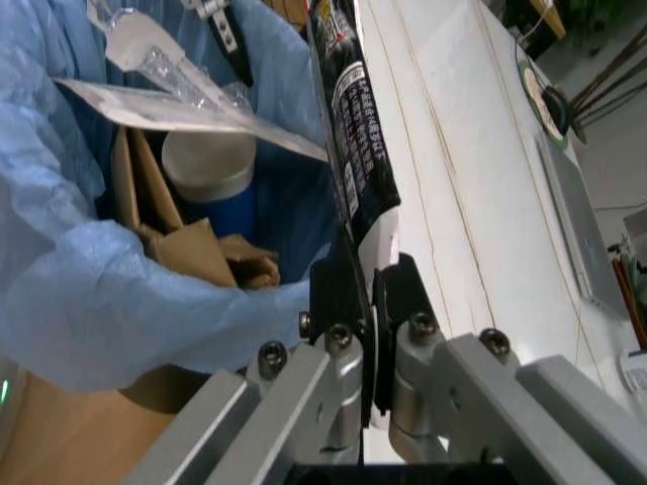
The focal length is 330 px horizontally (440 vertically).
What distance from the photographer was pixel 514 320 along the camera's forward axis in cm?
45.6

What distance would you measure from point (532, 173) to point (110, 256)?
0.765m

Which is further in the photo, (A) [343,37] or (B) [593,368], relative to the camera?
(B) [593,368]

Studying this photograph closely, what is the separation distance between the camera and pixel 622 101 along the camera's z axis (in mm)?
2230

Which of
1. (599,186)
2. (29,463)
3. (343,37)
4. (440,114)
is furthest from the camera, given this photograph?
(599,186)

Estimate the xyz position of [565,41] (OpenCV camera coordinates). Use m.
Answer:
(2.038, -1.256, 2.703)

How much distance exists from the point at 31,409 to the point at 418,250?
0.855 meters

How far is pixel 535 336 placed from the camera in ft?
1.569

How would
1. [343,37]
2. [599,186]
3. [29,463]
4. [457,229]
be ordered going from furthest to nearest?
[599,186]
[29,463]
[457,229]
[343,37]

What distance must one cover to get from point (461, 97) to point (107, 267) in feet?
1.989

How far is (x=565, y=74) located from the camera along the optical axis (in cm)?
268.6

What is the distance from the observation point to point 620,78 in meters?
2.169

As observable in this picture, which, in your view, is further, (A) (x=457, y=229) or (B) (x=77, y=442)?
(B) (x=77, y=442)

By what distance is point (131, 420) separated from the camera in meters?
0.831

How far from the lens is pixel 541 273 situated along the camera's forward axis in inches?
21.83

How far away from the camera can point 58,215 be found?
0.142m

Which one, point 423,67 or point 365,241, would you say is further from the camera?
point 423,67

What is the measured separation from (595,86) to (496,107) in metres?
2.195

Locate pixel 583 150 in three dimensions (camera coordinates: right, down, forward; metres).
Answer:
(1.976, -0.526, 2.439)

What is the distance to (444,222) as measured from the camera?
0.435m

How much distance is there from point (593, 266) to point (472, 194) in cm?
37.1

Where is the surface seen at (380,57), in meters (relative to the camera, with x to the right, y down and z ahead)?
(0.088, -0.204, 0.478)

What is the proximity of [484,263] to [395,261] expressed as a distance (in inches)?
15.58
